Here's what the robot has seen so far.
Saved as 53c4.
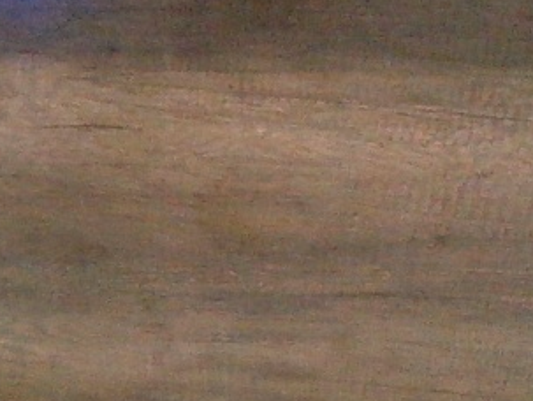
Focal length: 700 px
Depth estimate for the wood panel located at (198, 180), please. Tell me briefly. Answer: 54.3 cm, roughly.
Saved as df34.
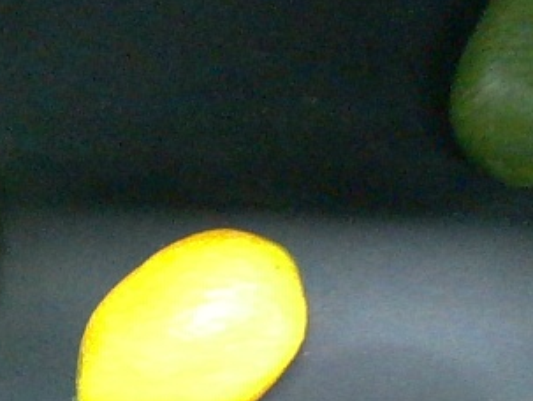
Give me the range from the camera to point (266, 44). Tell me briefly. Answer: That's 26.6 cm.
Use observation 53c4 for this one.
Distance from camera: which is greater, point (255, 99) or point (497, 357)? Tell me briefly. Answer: Point (497, 357) is the farther one.
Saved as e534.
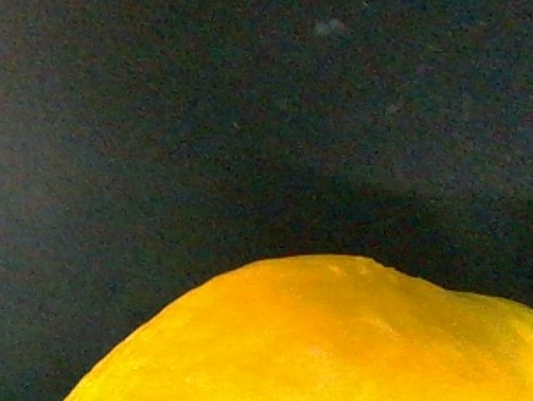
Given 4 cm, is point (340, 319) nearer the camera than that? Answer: no
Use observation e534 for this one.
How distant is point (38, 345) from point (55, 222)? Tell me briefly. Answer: About 2.2 cm, straight-line.
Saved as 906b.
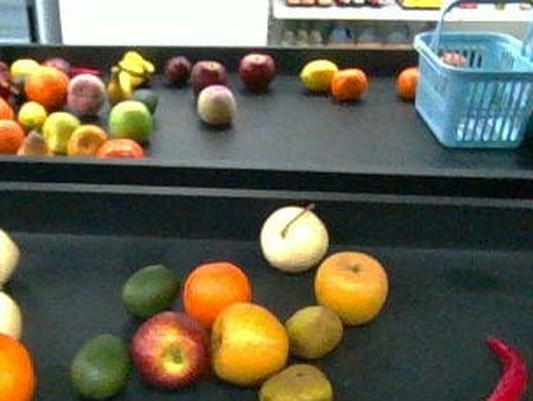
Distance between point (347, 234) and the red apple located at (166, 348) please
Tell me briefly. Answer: Straight line: 41.3 cm.
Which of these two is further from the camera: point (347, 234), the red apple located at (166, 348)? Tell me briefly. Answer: Point (347, 234) lies farther out.
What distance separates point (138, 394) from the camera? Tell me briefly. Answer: Close to 71.0 cm.
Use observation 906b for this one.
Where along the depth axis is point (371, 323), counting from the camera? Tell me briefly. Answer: The camera is 85.2 cm from point (371, 323).
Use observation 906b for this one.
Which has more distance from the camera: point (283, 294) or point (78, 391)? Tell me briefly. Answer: The more distant is point (283, 294).
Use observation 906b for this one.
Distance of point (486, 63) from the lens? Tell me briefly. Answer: Maybe 164.7 cm.
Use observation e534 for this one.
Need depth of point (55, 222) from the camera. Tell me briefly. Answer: Somewhere near 11.9 cm.
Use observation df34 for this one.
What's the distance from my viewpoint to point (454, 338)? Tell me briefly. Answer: Maybe 23.7 cm.
